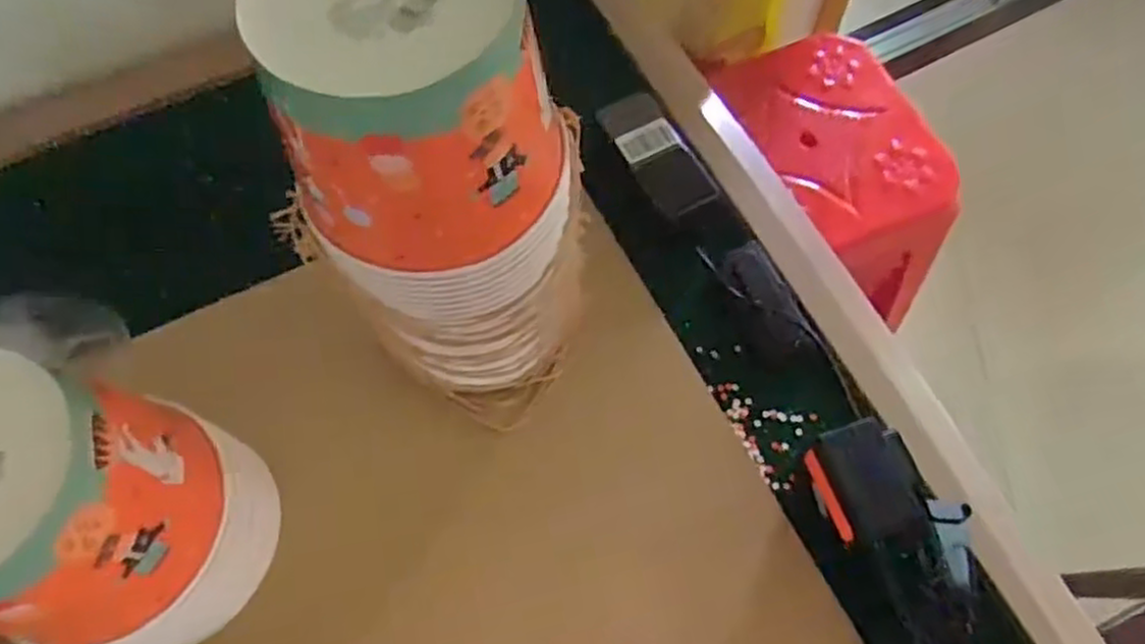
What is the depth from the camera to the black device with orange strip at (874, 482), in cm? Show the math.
Edge pixels: (861, 419), (906, 540)
True span parallel to the image plane ≈ 9.2 cm
Span in the image = √((906 - 861)² + (540 - 419)²) = 129 px
Focal length ≈ 760 px
Distance = focal length · true span / span in the image = 760 · 9.2 / 129 = 54.2 cm
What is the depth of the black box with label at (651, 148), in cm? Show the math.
Edge pixels: (617, 100), (695, 209)
True span parallel to the image plane ≈ 12.0 cm
Span in the image = √((695 - 617)² + (209 - 100)²) = 134 px
Distance = focal length · true span / span in the image = 760 · 12.0 / 134 = 68.1 cm
